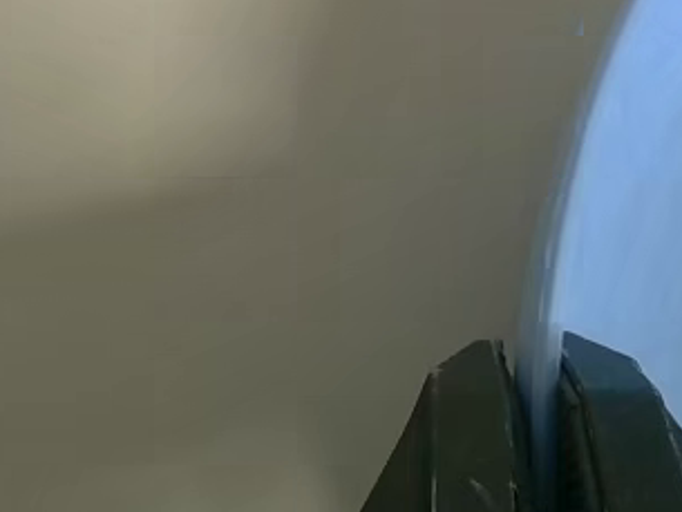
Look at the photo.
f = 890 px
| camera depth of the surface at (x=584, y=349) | 84 mm |
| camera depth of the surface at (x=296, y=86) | 121 mm |
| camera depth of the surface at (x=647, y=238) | 114 mm |
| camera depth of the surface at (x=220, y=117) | 118 mm |
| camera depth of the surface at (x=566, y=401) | 78 mm |
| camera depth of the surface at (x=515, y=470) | 70 mm |
